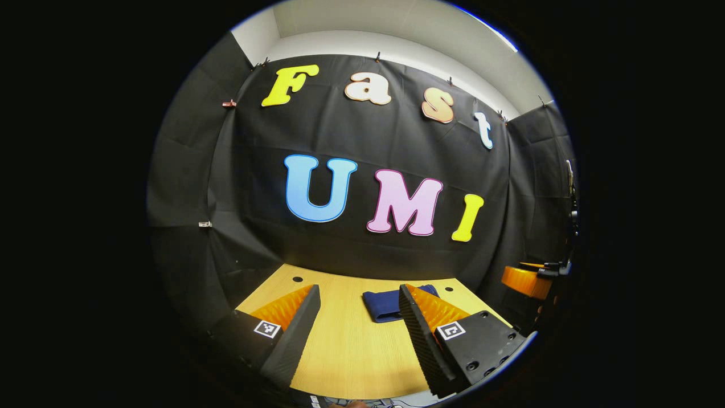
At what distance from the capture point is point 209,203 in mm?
717

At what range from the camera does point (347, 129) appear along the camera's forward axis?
2.489ft

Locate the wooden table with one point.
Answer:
(345, 352)

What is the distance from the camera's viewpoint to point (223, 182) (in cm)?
73.7

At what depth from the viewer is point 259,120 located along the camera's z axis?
726 millimetres

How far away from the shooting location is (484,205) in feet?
2.82

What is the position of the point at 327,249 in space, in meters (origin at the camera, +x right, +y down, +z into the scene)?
(-0.166, 0.245, 0.832)

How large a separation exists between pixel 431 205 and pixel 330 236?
50.1 cm

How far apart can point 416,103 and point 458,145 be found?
1.060ft

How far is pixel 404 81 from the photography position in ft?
2.46

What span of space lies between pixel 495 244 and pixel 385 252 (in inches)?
28.30

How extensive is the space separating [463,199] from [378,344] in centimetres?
83.8

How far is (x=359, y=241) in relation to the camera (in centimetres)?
82.4

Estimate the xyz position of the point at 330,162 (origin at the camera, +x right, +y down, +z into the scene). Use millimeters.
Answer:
(-142, -208, 769)

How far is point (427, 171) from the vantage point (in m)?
0.81
